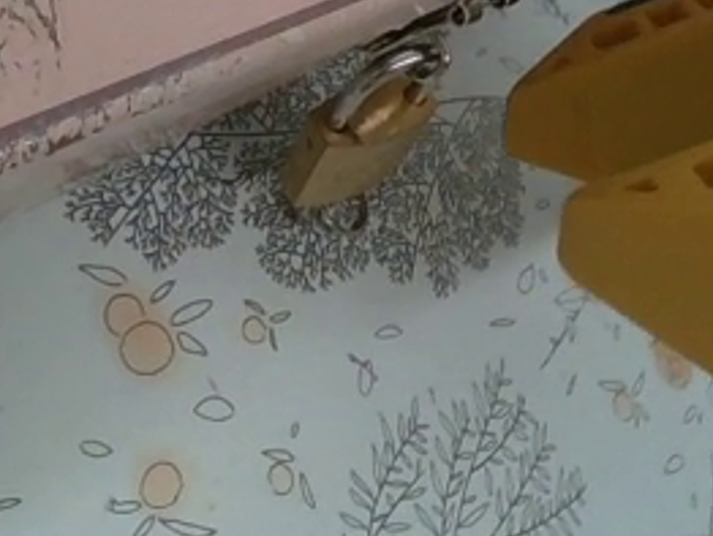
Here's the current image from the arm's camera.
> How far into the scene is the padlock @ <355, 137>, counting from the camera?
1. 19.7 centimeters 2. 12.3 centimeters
1.
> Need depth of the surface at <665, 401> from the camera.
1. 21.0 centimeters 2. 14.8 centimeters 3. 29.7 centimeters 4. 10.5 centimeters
3.
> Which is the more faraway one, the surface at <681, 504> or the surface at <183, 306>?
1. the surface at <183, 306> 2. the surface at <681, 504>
2.
